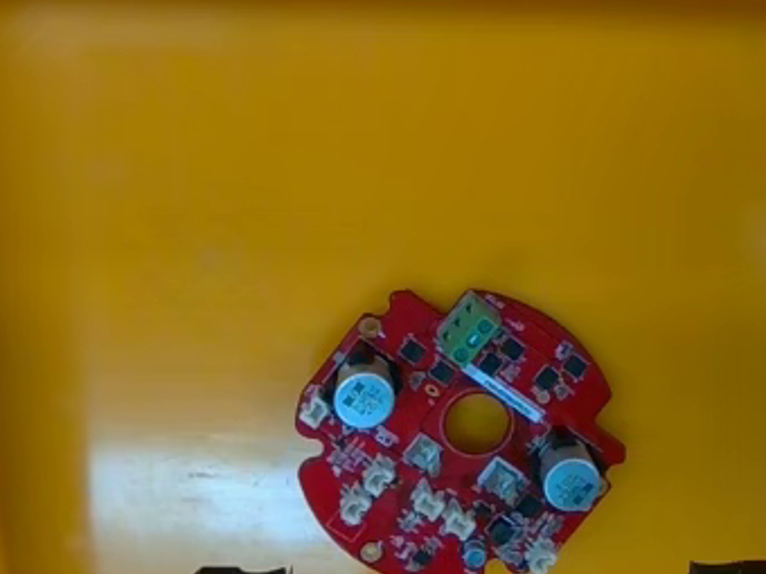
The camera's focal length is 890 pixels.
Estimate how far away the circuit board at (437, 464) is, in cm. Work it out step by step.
Actual span: about 9.0 cm
Edges: (365, 564), (546, 317)
Span in pixels = sqrt((546 - 365)^2 + (564 - 317)^2) = 306 px
Distance from the camera = focal length * actual span / span in pixels = 890 * 9.0 / 306 = 26.2 cm
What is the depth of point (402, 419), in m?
0.251
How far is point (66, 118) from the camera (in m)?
0.232
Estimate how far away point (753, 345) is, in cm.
25.8
